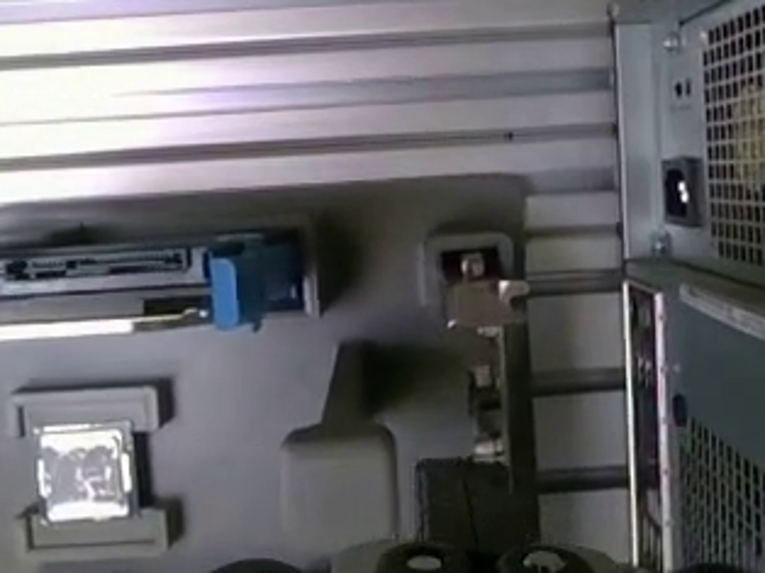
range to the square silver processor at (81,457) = 0.360 meters
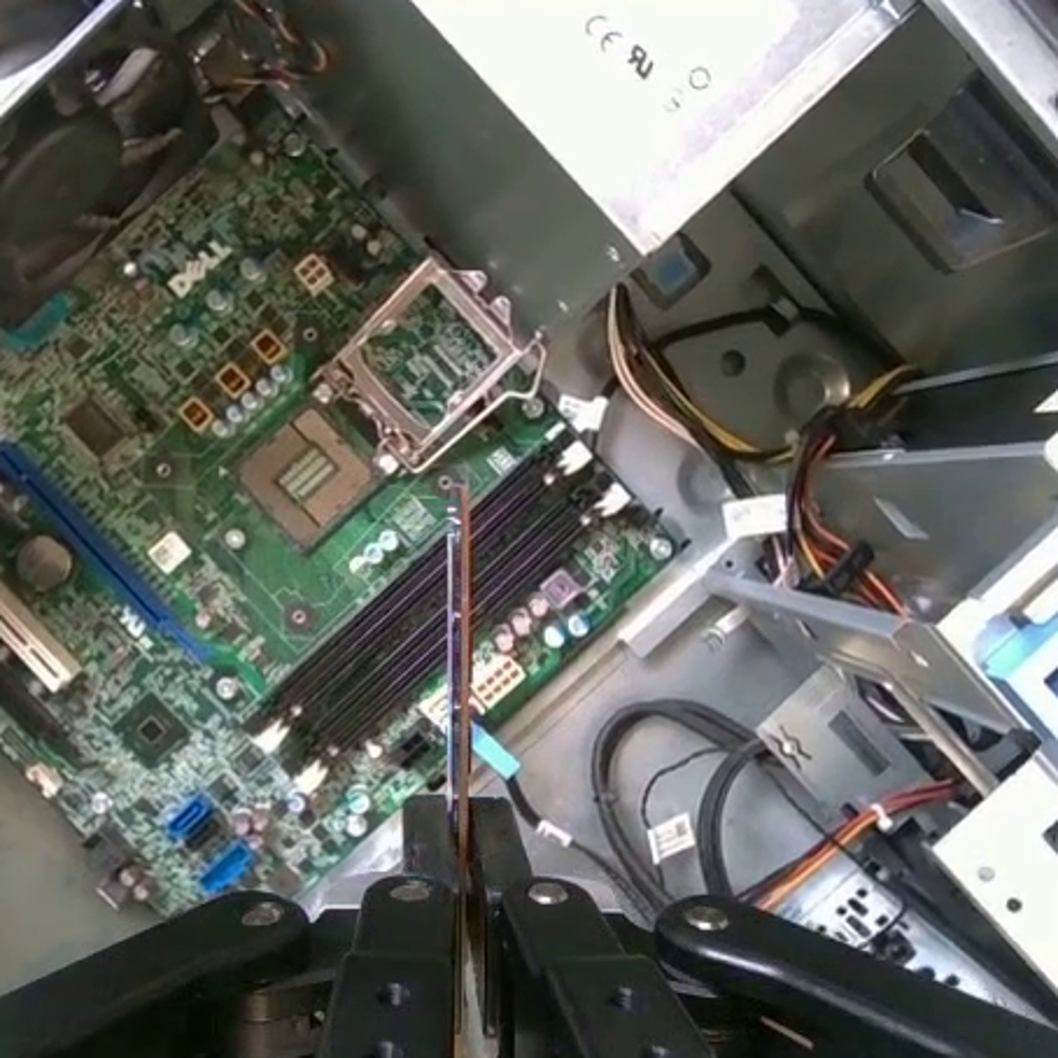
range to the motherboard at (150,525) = 0.348 meters
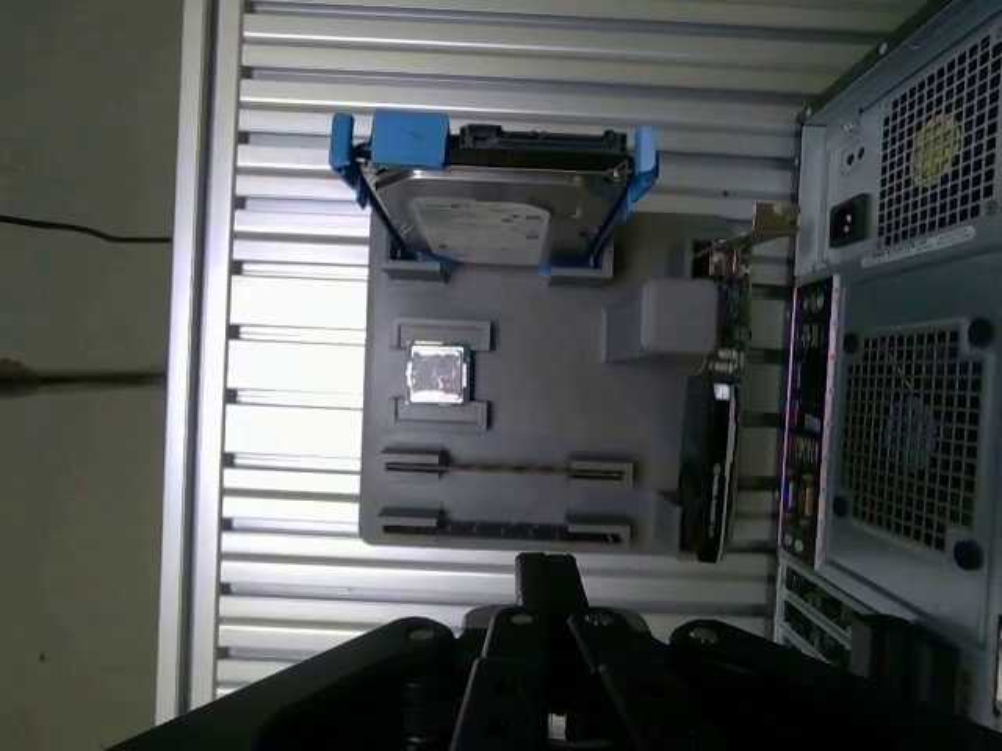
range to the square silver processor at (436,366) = 0.357 meters
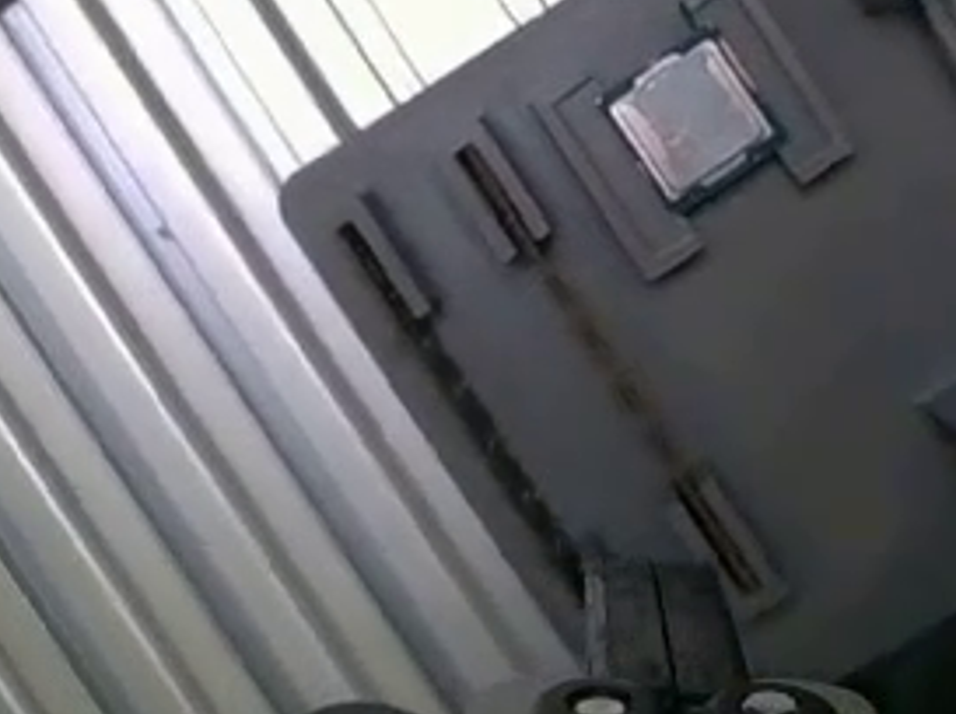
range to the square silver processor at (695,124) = 0.356 meters
